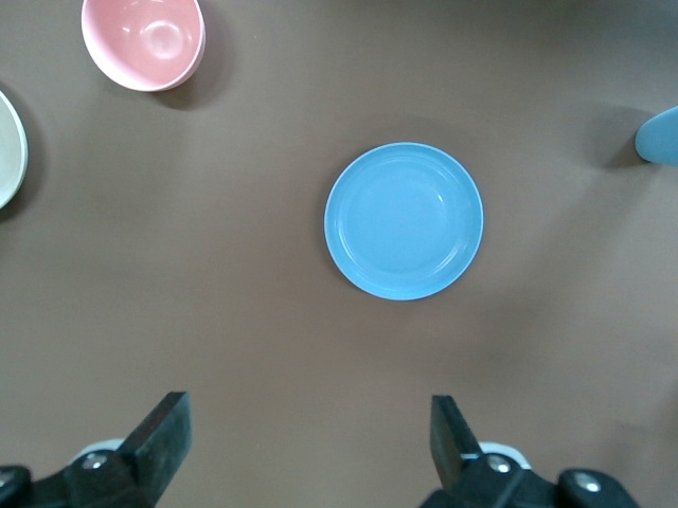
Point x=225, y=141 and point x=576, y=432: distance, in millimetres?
Approx. 634mm
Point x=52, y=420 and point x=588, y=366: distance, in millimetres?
Approx. 777mm
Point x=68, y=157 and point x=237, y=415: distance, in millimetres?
Approx. 420mm
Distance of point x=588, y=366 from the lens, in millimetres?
Approx. 566mm
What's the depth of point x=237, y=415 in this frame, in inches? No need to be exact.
Approx. 23in
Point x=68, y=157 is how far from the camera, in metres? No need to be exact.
Approx. 0.53m
